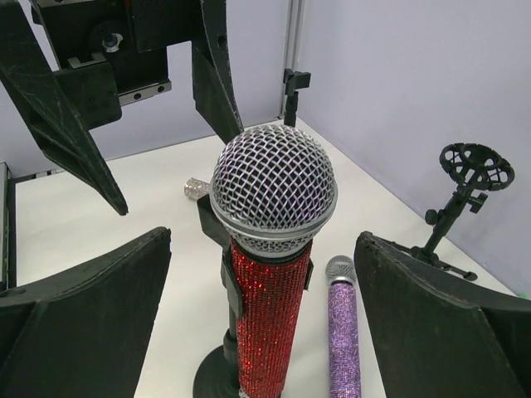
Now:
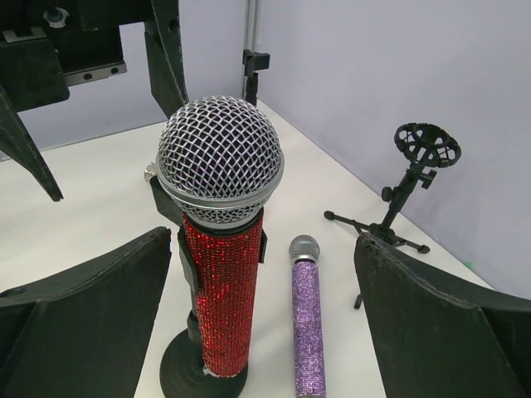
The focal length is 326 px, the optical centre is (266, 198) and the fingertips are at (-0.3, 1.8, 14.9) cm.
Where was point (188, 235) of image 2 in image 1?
[236, 261]
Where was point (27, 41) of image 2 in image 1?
[90, 66]
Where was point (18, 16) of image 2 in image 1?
[81, 45]
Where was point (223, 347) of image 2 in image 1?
[262, 372]
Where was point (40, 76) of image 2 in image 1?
[98, 98]
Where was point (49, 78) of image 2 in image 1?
[105, 99]
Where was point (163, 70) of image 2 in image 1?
[212, 84]
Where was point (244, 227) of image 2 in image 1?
[293, 256]
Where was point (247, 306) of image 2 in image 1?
[289, 333]
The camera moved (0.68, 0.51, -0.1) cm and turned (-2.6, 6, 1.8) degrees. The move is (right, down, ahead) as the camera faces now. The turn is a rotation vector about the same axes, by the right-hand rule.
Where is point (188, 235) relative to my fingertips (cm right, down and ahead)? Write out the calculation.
Same point in image 1: (236, 261)
Lens distortion: small
With the camera's turn undone = (236, 261) rotated by (2.6, -6, -1.8) degrees = (203, 248)
Parallax in x = 203 − 188 = 15 px
Pixels from centre = 203 − 266 = -63 px
Depth = (focal length × move right − pixels from centre × move ahead) / parallax = (326 × 0.68 − (-63) × (-0.1)) / 15 = (221.68 − 6.3) / 15 = 215.38 / 15 = 14.4 cm
Right of the camera = (x − centre x) × depth / focal length = (188 − 266) × 14.4 / 326 = -3.4 cm
Down from the camera = (y − centre y) × depth / focal length = (235 − 198) × 14.4 / 326 = 1.6 cm
From the fingertips = (right, down, depth) − fingertips = (-3.4, 1.6, 14.4) − (-0.3, 1.8, 14.9) = (-3.1, -0.2, -0.5) cm
If I closed now, would that point be between the fingertips? maybe
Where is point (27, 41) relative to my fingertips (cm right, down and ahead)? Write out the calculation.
Same point in image 1: (90, 66)
Lens distortion: small
With the camera's turn undone = (90, 66) rotated by (2.6, -6, -1.8) degrees = (34, 45)
Parallax in x = 34 − 27 = 7 px, too small to triangulate
Estimated depth ≈ 19.2 cm
Right of the camera ≈ -14.3 cm
Down from the camera ≈ -9.4 cm
From the fingertips = (right, down, depth) − fingertips = (-14.3, -9.4, 19.2) − (-0.3, 1.8, 14.9) = (-14.0, -11.2, 4.3) cm
If I closed now, would that point be between the fingertips? no
